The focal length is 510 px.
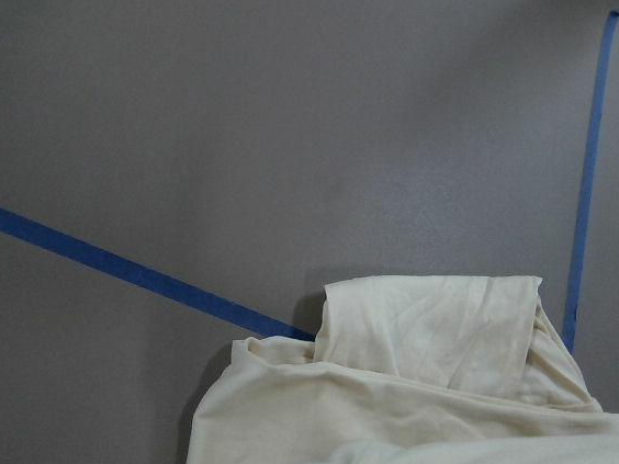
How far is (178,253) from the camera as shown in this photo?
10.10 inches

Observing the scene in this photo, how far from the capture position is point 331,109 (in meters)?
0.31

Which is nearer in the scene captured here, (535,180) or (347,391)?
(347,391)

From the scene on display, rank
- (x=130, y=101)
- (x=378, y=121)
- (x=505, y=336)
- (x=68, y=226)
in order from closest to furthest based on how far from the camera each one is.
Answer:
(x=68, y=226) → (x=130, y=101) → (x=505, y=336) → (x=378, y=121)

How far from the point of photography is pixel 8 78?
249 mm

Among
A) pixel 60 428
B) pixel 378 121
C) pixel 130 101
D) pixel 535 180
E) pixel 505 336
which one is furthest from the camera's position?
pixel 535 180

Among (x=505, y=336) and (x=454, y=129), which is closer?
(x=505, y=336)

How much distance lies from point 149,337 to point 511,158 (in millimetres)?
257

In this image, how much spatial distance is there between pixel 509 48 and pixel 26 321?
35.5 cm

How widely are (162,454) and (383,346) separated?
0.388 feet

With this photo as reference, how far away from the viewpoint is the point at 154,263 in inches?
9.89

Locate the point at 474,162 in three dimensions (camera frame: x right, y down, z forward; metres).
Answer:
(0.107, -0.045, 0.335)

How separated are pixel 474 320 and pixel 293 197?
12.2 centimetres

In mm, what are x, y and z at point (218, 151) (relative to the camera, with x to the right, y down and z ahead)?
(-49, -44, 278)

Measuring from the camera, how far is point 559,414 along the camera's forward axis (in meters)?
0.29

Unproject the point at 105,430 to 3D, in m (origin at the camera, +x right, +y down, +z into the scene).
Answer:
(-0.091, 0.089, 0.226)

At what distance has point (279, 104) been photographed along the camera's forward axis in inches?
11.71

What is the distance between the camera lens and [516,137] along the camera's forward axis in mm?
354

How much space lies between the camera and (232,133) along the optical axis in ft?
0.93

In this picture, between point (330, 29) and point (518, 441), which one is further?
point (330, 29)

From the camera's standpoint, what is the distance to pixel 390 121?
1.054 ft

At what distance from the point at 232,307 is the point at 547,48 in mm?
308
